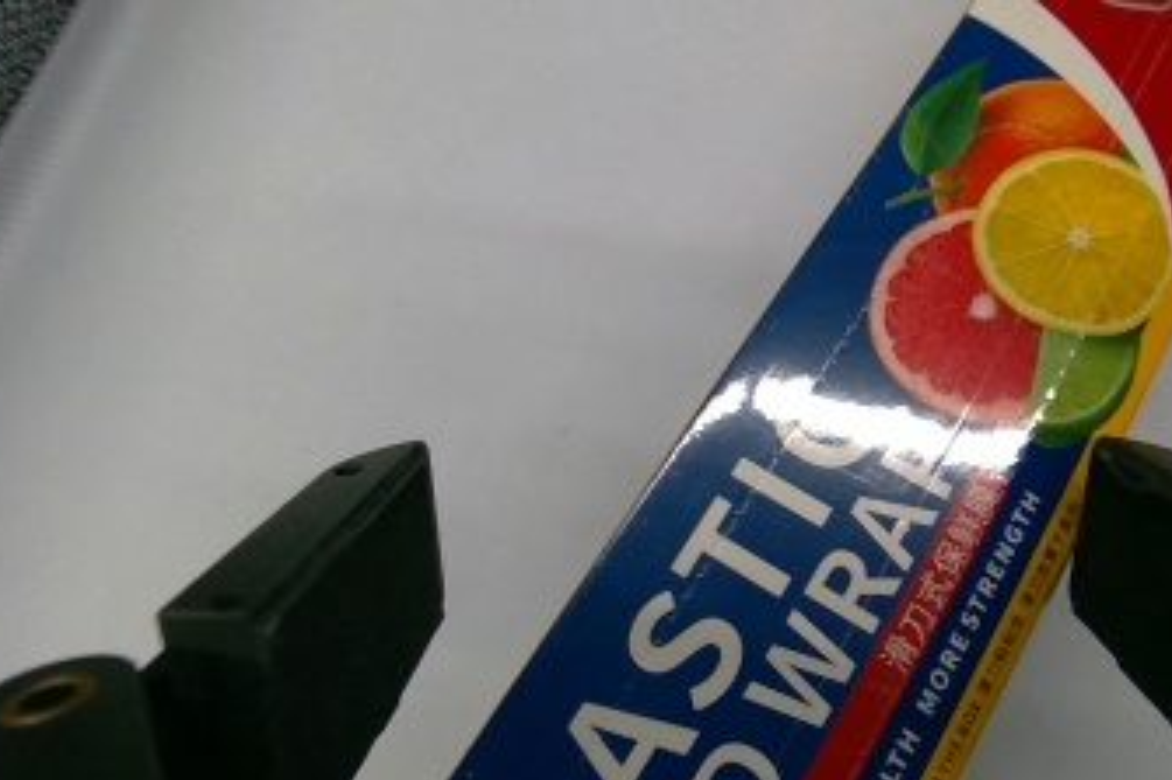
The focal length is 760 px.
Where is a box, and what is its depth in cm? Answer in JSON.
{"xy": [753, 694], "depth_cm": 9.0}
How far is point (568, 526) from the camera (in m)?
0.154
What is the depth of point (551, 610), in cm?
14.9
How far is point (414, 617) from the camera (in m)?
0.084
